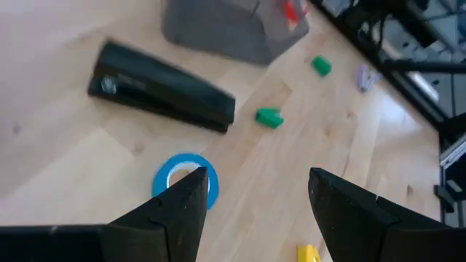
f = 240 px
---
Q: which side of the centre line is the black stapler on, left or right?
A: left
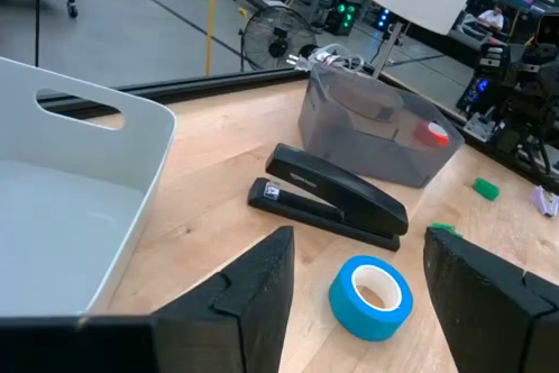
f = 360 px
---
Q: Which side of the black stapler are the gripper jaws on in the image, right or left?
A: left
